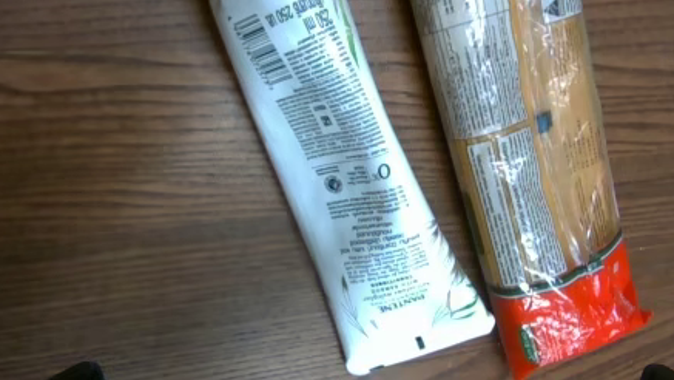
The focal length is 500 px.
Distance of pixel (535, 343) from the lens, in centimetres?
Roughly 24.8 cm from the viewpoint.
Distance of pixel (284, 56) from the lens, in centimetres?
Roughly 18.5 cm from the viewpoint.
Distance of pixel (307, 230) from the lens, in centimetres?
Roughly 22.7 cm from the viewpoint.
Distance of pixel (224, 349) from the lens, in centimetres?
Roughly 23.8 cm from the viewpoint.
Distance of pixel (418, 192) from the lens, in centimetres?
Roughly 21.2 cm from the viewpoint.
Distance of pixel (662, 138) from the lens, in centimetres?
Roughly 29.3 cm from the viewpoint.
